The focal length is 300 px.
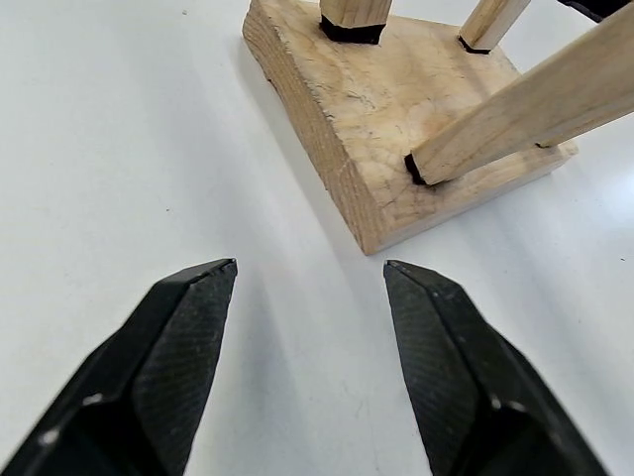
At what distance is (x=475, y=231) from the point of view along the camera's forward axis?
175 millimetres

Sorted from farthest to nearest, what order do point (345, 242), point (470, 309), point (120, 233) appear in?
point (345, 242), point (120, 233), point (470, 309)

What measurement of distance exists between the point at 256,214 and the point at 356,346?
0.07 metres

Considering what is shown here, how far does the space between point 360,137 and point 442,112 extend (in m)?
0.07

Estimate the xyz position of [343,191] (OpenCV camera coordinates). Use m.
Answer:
(0.012, -0.028, 0.140)

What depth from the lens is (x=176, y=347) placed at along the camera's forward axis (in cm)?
6.3

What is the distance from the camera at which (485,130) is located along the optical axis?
4.11 inches

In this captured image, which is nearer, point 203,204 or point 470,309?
point 470,309

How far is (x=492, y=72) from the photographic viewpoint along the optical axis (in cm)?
22.0

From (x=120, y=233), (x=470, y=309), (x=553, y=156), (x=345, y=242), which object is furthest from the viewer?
(x=553, y=156)

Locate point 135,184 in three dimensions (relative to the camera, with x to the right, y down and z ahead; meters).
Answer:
(-0.070, -0.026, 0.116)

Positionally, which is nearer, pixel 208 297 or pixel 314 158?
pixel 208 297

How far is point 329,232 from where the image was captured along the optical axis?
140mm

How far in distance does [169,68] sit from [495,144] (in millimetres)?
144

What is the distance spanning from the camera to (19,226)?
9.7 cm

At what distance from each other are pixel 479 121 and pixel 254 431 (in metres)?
0.13

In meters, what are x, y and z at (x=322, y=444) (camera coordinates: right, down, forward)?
(0.002, 0.067, 0.105)

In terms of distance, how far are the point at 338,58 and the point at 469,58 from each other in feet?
0.40

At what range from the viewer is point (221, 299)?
0.09m

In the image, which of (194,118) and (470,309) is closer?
(470,309)

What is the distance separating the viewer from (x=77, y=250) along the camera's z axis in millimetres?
102

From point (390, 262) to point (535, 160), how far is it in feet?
0.53

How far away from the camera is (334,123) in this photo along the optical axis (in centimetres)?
13.5
